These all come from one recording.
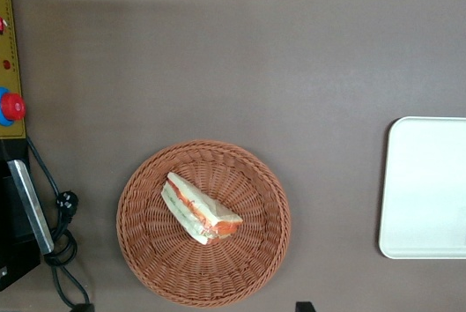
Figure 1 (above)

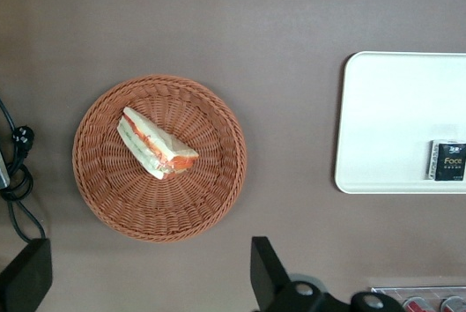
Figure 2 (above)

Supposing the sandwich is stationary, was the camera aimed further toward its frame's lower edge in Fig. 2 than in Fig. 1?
yes
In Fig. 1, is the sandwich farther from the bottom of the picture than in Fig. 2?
no
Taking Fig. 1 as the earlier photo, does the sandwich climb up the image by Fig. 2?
yes
